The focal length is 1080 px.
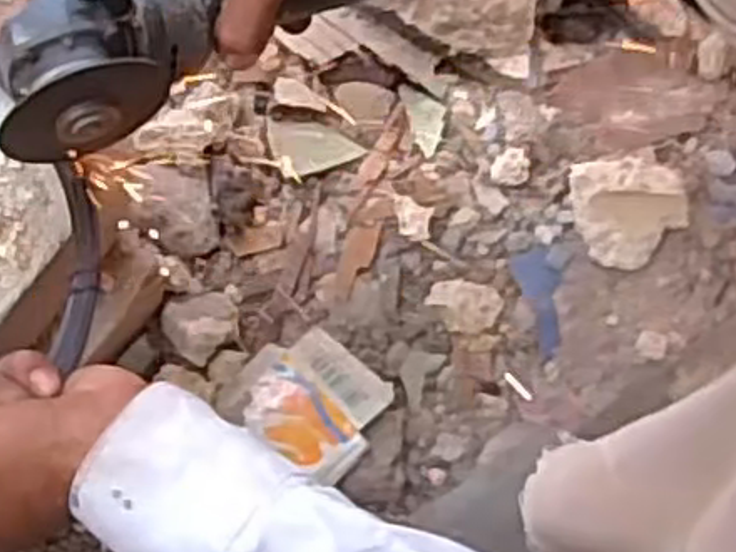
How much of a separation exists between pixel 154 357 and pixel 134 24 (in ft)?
0.707

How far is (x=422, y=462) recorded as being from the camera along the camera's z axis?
2.159 ft

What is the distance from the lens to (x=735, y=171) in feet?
2.531

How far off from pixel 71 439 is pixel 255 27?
0.656 feet

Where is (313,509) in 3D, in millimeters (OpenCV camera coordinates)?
(-20, 82, 380)

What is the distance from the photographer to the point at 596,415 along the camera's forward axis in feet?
2.226

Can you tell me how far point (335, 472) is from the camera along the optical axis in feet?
1.999

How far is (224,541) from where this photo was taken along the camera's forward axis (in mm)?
379

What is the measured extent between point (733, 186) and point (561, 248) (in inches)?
5.33

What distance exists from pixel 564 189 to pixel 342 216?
0.478 ft

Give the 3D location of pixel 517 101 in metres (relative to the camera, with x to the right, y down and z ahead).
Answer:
(0.092, -0.113, 0.734)

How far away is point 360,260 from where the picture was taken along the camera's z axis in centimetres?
67.9

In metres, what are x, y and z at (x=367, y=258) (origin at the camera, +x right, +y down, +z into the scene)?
(-0.003, -0.011, 0.680)

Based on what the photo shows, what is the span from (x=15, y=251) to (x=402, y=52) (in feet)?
1.082

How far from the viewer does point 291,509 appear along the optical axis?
37.8cm

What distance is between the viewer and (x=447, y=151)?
0.718m

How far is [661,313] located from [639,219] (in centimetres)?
6.1

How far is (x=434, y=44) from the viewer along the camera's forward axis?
72.9cm
